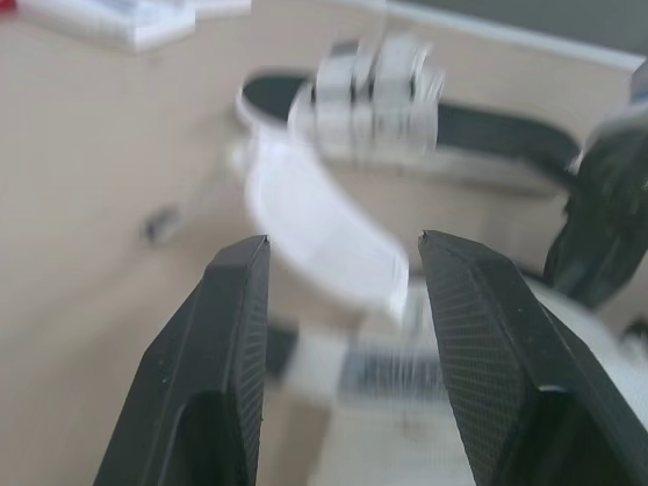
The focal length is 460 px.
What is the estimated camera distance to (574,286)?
8.50 inches

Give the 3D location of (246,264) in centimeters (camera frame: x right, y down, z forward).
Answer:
(-1.3, 0.3, 7.8)

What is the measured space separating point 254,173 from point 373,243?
0.057m

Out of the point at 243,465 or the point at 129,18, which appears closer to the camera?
the point at 243,465

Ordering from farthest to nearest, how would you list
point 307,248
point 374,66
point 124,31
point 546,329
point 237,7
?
point 237,7, point 124,31, point 374,66, point 307,248, point 546,329

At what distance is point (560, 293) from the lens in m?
0.218

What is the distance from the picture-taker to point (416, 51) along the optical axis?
0.317 metres

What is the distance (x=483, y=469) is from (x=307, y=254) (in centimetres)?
10.7

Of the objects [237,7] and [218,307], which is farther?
[237,7]

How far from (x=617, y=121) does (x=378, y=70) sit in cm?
14.3

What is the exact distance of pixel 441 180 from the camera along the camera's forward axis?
1.075 feet

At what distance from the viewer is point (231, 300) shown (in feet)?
0.230

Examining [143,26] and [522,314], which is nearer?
[522,314]

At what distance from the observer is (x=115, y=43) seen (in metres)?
0.434

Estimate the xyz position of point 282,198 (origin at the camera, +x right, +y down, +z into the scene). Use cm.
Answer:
(-1.6, -1.8, 17.8)

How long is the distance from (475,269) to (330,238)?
10.8 centimetres

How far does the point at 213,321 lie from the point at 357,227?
13.1 cm

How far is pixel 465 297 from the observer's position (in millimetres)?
78

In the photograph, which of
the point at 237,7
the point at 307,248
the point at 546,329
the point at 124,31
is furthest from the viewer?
the point at 237,7

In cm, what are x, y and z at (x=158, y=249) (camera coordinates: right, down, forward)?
(-8.6, 0.3, 23.6)

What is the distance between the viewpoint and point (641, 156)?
203mm

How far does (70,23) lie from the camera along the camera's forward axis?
44.1cm

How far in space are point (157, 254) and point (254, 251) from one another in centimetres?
16.6
